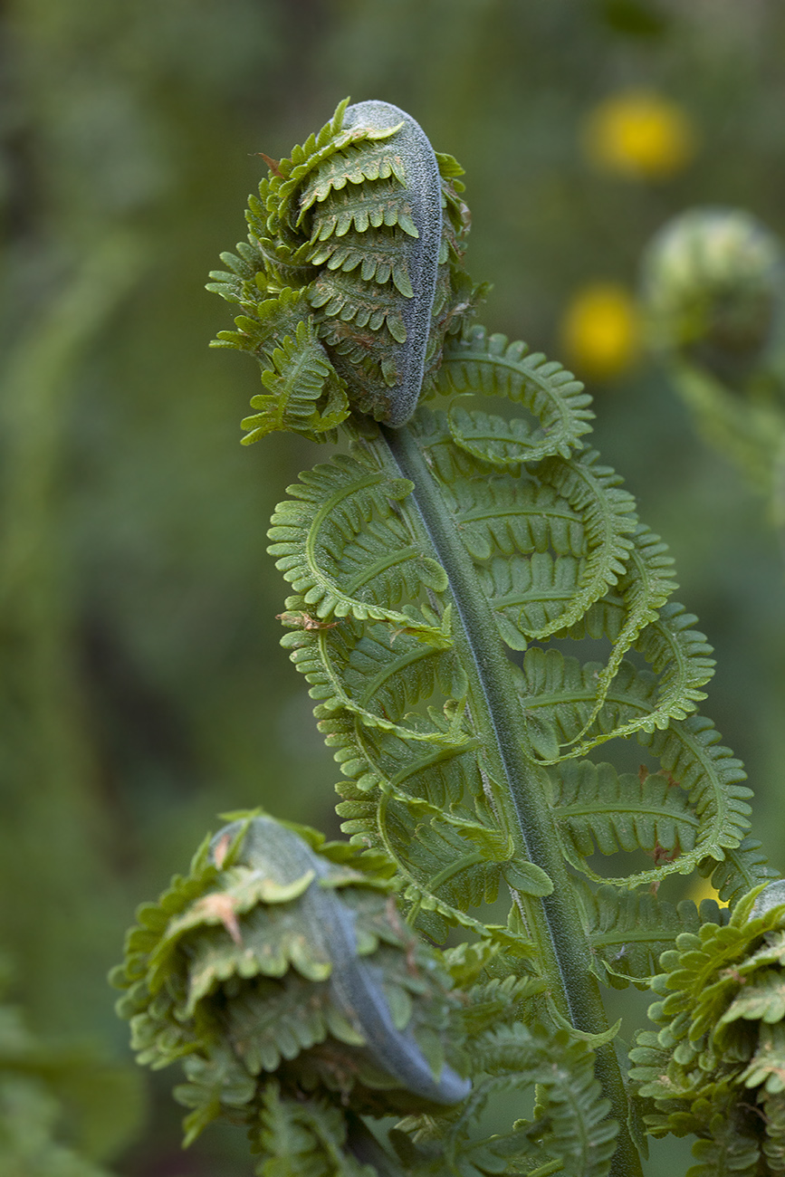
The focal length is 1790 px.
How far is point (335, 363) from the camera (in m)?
0.28
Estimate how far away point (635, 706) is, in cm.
28.8
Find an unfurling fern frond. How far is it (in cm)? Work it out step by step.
Position in the image: (287, 980)
Endpoints: (139, 913), (467, 1083)
Apparent span = √((467 - 139)² + (1083 - 913)²) = 369 px
True span ≈ 4.8 cm
Distance from the camera = focal length × true span / apparent span = 1790 × 4.8 / 369 = 23.3 cm
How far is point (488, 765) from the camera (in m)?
0.28
